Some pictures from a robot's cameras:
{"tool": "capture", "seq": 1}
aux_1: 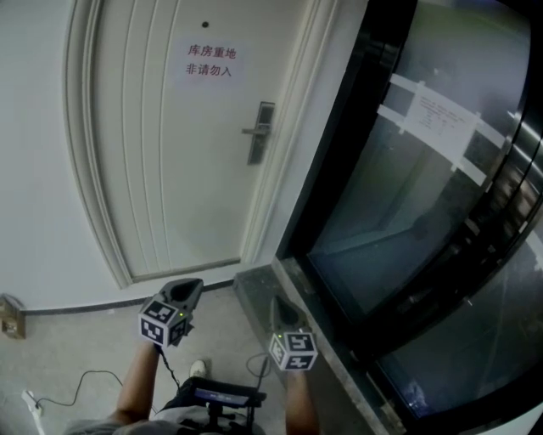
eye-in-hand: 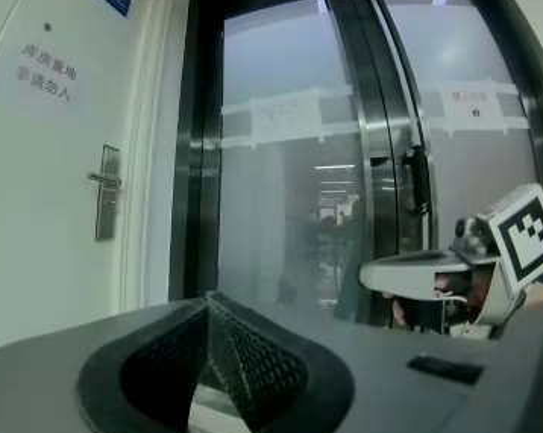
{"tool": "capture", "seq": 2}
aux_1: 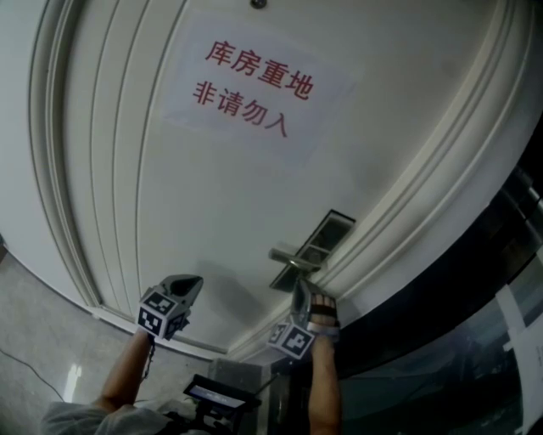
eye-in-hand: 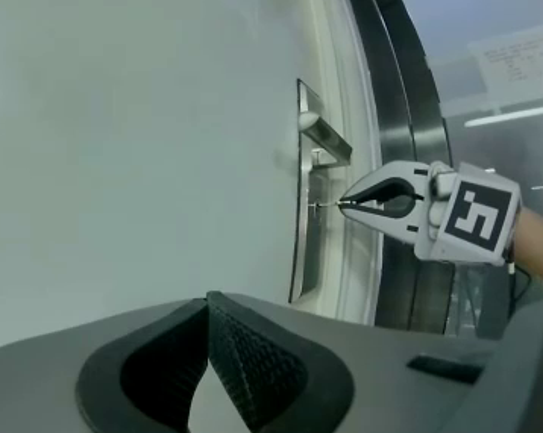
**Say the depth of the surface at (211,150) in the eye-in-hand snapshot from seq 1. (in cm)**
108.2 centimeters

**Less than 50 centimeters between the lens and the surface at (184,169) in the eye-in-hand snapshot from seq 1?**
No

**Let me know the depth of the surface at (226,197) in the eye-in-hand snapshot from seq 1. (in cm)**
107.0 centimeters

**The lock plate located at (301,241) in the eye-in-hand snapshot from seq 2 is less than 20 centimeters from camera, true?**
No

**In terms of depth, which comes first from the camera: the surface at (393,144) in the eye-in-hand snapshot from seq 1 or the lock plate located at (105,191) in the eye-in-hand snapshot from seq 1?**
The lock plate located at (105,191) in the eye-in-hand snapshot from seq 1

